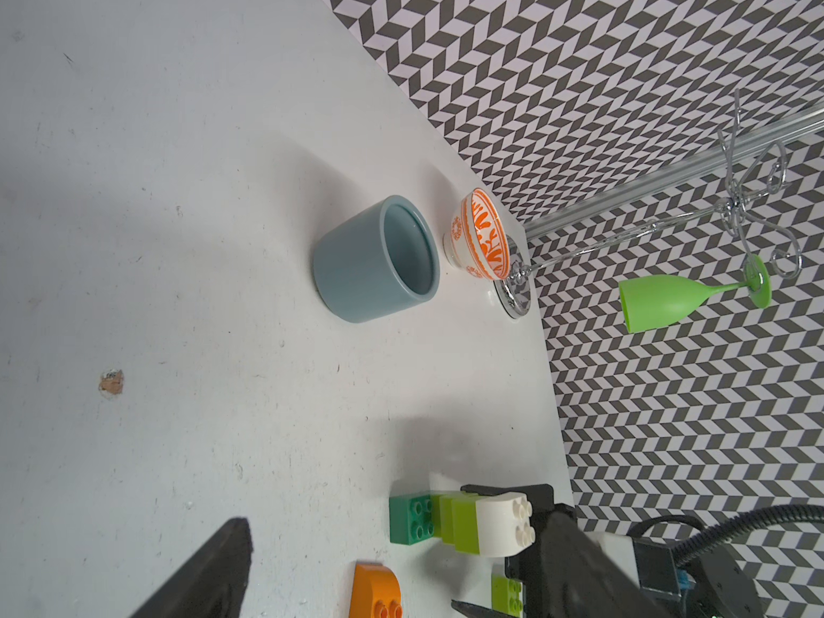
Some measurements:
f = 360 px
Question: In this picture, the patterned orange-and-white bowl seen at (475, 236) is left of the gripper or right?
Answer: right

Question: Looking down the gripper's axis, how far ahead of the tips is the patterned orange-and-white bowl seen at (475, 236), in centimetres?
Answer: 36.4 centimetres

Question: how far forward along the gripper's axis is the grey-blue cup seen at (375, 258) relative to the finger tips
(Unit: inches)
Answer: 6.8 inches

